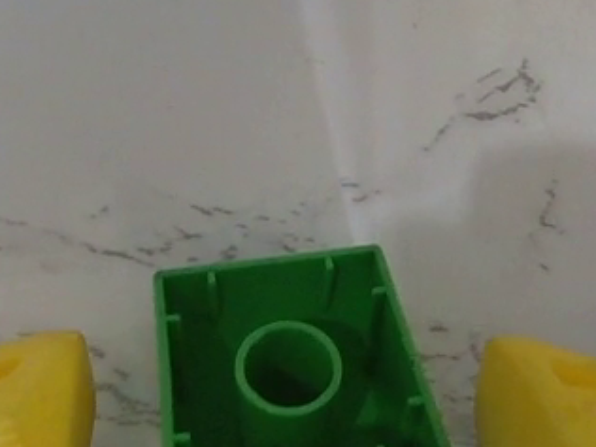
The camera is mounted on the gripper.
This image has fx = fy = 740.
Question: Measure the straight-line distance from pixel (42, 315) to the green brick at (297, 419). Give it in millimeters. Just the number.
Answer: 43

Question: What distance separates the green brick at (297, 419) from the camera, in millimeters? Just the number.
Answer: 86

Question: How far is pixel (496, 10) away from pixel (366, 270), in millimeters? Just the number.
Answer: 49

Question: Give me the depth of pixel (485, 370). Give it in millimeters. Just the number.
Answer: 95

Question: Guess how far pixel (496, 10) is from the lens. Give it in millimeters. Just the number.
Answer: 116

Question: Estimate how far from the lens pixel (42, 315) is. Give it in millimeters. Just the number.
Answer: 107

